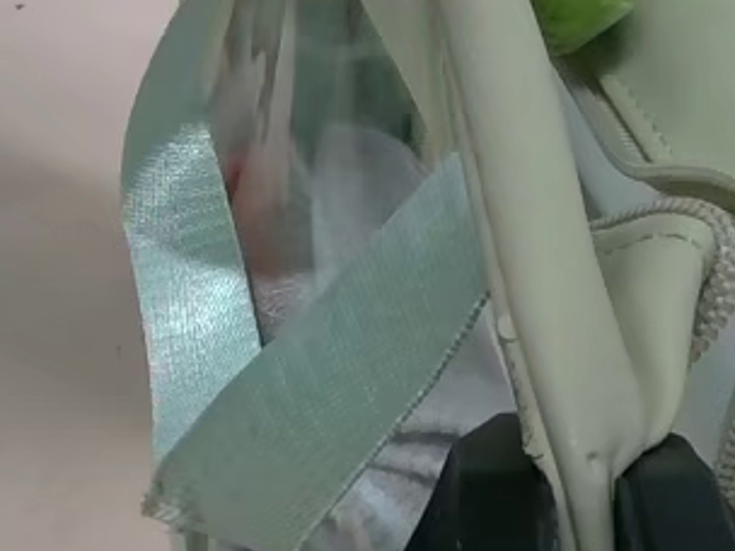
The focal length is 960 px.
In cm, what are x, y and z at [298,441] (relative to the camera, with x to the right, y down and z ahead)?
(-0.8, 2.0, 11.4)

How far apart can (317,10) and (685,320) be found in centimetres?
11.4

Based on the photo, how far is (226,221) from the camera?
0.676 ft

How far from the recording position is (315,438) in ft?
0.373

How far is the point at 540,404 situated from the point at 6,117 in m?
0.293

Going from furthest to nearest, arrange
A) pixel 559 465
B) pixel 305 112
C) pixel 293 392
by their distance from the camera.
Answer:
pixel 305 112
pixel 293 392
pixel 559 465

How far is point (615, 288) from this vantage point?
0.094 meters

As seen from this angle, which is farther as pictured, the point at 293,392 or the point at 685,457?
the point at 293,392

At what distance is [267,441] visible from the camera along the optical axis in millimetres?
115

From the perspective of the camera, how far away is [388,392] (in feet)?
0.359

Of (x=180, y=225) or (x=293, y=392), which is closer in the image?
(x=293, y=392)

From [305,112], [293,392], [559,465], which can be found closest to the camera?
[559,465]

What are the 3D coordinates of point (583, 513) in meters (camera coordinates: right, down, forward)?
(0.017, 0.019, 0.074)

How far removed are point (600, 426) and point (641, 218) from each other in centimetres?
3.2

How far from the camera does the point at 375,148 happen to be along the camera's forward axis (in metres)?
0.176

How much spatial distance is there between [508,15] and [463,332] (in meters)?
0.034

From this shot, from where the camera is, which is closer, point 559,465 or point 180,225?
point 559,465

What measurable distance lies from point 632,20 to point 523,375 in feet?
0.212

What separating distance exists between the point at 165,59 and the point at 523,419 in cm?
14.7

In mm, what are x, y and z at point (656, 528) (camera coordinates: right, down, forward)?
(22, 19, 69)

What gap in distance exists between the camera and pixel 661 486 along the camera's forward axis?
0.075 meters

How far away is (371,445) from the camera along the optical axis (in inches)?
4.41

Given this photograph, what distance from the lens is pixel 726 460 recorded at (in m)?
0.092
